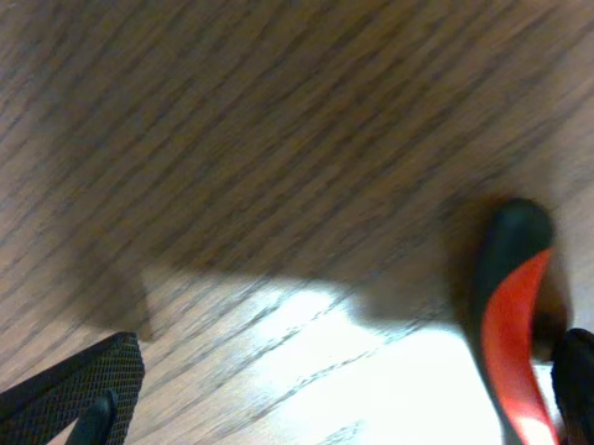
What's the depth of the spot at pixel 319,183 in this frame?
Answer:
89 mm
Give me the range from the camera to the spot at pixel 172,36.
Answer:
84 mm
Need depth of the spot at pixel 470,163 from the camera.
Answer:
83 mm
